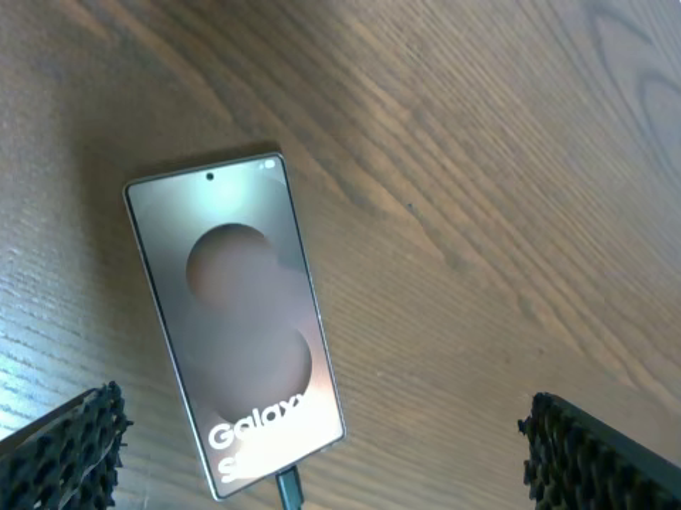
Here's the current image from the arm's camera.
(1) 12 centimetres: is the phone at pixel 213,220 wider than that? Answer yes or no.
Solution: no
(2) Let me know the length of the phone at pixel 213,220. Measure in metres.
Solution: about 0.160 metres
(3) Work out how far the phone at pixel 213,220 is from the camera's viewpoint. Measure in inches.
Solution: about 8.5 inches
